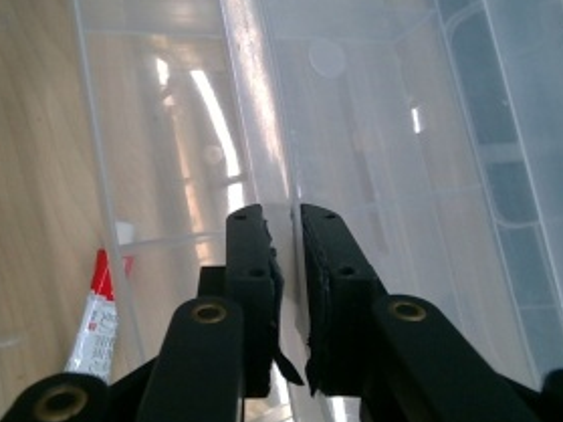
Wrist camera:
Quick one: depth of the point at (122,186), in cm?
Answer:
approximately 26.6 cm
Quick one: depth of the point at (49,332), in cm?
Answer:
approximately 23.6 cm
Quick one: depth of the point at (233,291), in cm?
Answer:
approximately 7.9 cm
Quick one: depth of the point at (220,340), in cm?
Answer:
approximately 6.5 cm
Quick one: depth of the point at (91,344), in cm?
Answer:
approximately 23.1 cm
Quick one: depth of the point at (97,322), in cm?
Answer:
approximately 23.3 cm
